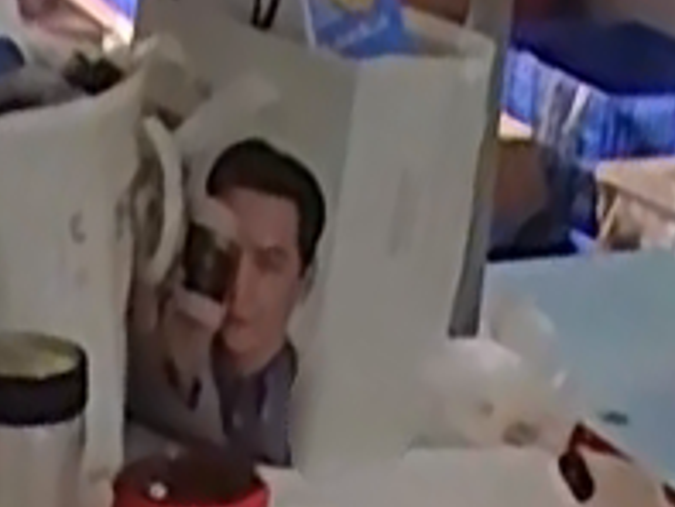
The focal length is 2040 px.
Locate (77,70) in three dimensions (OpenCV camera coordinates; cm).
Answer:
(-16.4, -11.5, 128.6)

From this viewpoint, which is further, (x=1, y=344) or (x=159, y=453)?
(x=159, y=453)

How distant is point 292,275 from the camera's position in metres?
1.304

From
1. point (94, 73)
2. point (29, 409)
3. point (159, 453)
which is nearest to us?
point (29, 409)

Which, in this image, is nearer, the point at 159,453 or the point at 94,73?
the point at 94,73

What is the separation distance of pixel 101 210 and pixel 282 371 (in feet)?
0.534

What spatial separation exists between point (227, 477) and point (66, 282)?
0.200 m

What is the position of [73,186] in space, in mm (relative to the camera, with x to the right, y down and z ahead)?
(-163, -41, 1254)

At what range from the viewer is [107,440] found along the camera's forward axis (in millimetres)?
1264

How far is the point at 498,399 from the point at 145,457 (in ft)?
0.831

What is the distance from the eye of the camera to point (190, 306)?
136.7 cm

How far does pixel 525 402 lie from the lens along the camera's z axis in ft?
4.750

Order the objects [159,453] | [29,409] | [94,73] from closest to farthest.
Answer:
[29,409] → [94,73] → [159,453]

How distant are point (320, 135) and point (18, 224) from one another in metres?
0.195

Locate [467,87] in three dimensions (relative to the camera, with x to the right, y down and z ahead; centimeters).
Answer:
(8.0, -10.3, 127.3)

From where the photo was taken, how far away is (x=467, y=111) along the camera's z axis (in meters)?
1.299

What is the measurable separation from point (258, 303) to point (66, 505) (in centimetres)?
18.8

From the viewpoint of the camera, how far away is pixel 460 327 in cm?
151.0

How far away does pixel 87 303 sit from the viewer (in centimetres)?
129.3

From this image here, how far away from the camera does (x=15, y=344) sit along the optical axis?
120.3 cm

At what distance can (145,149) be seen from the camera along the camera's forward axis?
135.2 cm

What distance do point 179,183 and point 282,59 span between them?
0.416 feet

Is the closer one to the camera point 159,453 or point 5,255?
point 5,255
